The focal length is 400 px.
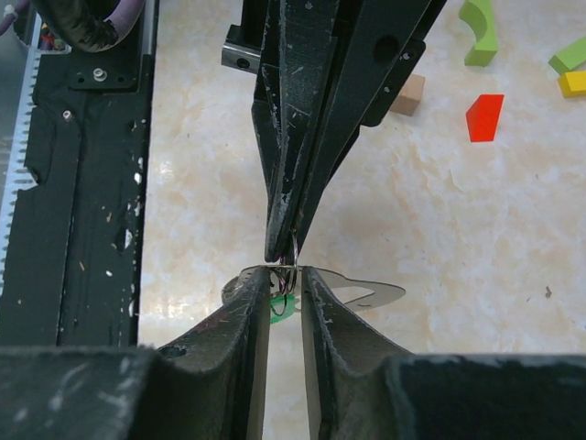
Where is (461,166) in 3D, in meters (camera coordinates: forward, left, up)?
(0.408, -0.174, 0.055)

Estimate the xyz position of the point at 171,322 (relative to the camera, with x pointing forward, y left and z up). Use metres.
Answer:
(0.352, 0.108, -0.091)

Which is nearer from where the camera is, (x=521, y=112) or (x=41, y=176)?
(x=41, y=176)

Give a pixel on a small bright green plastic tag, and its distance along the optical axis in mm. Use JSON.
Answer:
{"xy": [279, 305], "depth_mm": 152}

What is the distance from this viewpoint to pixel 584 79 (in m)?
0.430

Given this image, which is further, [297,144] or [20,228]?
[20,228]

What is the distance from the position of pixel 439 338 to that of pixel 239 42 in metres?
0.303

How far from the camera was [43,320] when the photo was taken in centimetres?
34.1

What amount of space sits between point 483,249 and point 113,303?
13.76 inches

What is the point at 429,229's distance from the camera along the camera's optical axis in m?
0.386

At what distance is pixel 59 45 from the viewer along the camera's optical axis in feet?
1.401

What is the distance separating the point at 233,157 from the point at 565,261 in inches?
13.51

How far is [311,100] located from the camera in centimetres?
12.8

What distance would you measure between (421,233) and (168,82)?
0.307 m

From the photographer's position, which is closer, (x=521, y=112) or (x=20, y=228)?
(x=20, y=228)

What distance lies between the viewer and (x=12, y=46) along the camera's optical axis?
426 millimetres

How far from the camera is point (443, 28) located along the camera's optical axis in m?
0.460

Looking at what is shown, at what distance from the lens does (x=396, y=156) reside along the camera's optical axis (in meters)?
0.408
